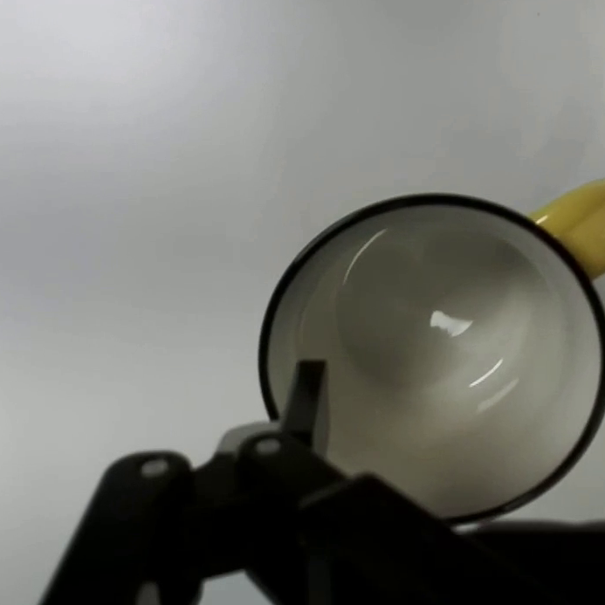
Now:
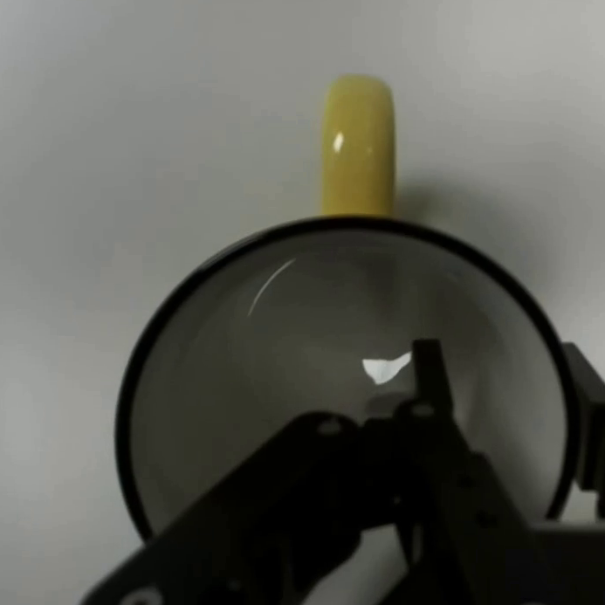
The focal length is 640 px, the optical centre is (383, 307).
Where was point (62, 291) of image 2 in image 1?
out of view
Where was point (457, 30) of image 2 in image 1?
out of view
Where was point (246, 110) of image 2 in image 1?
out of view
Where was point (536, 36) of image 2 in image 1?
out of view
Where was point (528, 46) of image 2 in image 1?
out of view
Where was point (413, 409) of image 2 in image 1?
on the gripper
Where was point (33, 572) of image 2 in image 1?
out of view
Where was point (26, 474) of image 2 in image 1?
out of view
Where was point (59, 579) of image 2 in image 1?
out of view
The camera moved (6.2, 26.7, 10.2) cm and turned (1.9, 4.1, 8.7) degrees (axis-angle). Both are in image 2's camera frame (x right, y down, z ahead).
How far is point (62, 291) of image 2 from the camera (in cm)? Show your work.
In image 1: out of view, so can't triangulate
Depth ≈ 22.1 cm
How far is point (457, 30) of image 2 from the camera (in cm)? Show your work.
In image 1: out of view, so can't triangulate
Depth ≈ 21.0 cm
